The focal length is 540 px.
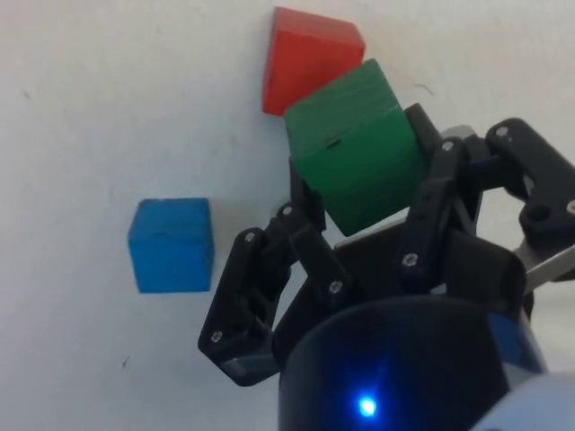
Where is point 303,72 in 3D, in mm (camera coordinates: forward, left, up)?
(301, -8, 84)

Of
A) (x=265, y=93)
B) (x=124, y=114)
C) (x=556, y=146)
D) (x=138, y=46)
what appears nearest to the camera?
(x=265, y=93)

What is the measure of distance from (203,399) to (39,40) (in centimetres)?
34.3

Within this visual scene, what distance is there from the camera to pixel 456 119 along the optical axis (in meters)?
0.375

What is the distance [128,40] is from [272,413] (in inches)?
14.51

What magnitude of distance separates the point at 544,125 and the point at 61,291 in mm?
384

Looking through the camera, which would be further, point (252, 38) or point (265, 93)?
point (252, 38)

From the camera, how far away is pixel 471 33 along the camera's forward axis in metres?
0.344

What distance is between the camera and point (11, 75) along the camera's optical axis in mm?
346

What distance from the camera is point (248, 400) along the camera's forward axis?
1.726ft

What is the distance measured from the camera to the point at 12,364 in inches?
19.11

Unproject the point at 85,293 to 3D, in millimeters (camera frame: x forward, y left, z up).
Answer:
(445, 165, -55)

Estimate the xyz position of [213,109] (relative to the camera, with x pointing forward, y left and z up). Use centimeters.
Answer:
(36.4, 5.1, 7.7)

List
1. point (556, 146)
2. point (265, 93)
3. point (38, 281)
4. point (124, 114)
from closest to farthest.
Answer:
point (265, 93)
point (124, 114)
point (556, 146)
point (38, 281)

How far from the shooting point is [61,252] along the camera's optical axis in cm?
42.2

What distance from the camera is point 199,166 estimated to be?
1.269ft

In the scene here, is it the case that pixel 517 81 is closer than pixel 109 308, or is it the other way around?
pixel 517 81

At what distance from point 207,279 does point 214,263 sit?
5.4 centimetres

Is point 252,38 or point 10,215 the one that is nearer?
point 252,38

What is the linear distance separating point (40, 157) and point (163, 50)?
4.61 inches

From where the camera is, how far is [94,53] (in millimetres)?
340

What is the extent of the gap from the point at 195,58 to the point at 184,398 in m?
0.324

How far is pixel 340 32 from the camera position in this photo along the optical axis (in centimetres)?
30.9
